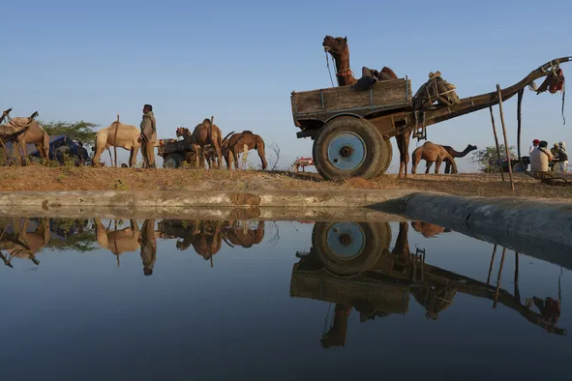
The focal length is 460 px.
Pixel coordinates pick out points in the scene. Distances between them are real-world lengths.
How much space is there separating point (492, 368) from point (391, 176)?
1114cm

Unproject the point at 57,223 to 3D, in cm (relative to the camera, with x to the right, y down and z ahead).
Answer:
(-322, 47, 649)

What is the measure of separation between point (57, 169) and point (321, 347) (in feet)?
39.2

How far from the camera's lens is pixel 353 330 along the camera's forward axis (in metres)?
2.09

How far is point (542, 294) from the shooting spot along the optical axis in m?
2.75

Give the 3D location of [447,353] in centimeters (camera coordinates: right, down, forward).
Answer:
(63, 64, 181)

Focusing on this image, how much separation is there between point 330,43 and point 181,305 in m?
9.85

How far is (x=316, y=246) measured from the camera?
4580 mm

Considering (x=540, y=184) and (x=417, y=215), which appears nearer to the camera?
(x=417, y=215)

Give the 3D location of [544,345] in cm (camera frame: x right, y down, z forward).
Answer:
(107, 64, 191)

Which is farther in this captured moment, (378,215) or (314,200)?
(314,200)

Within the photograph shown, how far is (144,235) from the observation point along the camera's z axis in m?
5.25

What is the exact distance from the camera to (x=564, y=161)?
16821 millimetres

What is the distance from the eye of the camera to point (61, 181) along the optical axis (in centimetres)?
1143

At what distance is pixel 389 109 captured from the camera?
422 inches

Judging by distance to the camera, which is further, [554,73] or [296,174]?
[296,174]

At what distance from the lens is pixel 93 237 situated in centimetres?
516

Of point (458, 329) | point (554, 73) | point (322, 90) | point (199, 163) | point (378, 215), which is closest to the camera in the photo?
point (458, 329)

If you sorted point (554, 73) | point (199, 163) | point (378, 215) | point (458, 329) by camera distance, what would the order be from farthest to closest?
point (199, 163) → point (554, 73) → point (378, 215) → point (458, 329)

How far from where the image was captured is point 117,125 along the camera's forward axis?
15.5 meters

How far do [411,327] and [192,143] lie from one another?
60.0 ft

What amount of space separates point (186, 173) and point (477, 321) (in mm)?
10355

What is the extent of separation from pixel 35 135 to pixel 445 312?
16.9 m
